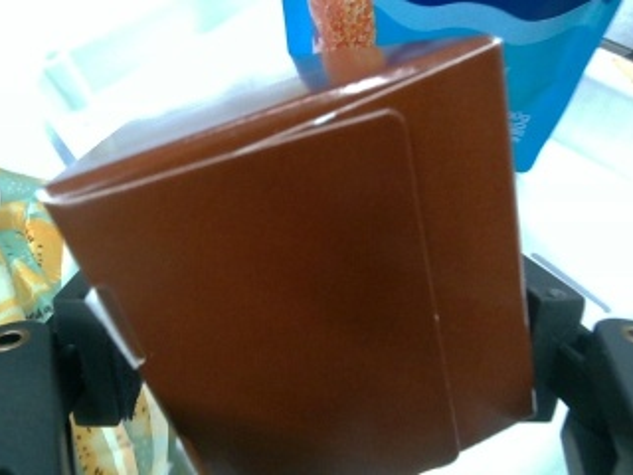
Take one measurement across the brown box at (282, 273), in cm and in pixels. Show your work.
Actual size ≈ 6.2 cm
Endpoints: (98, 294), (519, 247)
Apparent size = √((519 - 98)² + (294 - 247)²) = 424 px
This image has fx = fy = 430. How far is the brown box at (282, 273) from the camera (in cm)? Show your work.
Depth = focal length × actual size / apparent size = 430 × 6.2 / 424 = 6.3 cm
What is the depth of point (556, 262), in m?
0.182
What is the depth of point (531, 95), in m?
0.171
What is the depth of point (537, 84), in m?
0.166
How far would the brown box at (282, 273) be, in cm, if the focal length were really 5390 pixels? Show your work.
Depth = focal length × actual size / apparent size = 5390 × 6.2 / 424 = 78.8 cm
